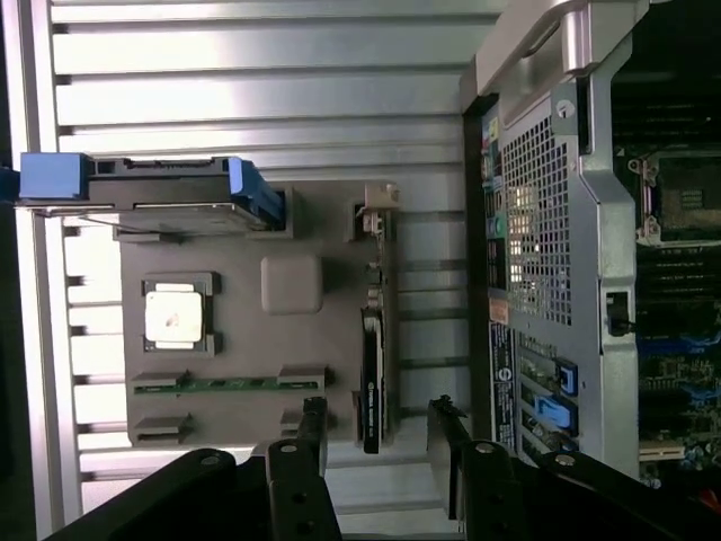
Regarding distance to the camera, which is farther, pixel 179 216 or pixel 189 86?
pixel 189 86

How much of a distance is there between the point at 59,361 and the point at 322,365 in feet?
0.705

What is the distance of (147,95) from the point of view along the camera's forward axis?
0.354 m

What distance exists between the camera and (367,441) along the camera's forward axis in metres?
0.287

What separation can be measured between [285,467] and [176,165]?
157 mm

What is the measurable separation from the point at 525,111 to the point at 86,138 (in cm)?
33.2

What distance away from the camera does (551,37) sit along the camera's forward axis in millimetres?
223

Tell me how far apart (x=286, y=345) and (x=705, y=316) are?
336 millimetres

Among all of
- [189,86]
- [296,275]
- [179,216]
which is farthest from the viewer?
[189,86]

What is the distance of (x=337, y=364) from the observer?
0.357 meters

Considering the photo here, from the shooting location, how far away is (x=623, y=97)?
342mm

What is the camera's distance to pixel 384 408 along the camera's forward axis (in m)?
0.285

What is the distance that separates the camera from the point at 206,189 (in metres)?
0.202

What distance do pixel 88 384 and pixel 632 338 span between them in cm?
38.5

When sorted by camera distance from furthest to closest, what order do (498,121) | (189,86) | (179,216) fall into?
(189,86) > (498,121) > (179,216)

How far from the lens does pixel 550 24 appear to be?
210 millimetres

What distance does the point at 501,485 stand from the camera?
0.089 meters

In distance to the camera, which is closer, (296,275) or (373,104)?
(296,275)

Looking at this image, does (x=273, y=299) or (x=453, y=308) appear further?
(x=453, y=308)

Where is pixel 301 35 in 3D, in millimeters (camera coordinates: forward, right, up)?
(355, -47, 194)

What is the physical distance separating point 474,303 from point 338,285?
0.355 ft

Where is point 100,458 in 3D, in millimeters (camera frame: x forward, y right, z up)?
(361, -213, -150)

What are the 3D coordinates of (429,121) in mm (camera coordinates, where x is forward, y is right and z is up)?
(360, 57, 126)
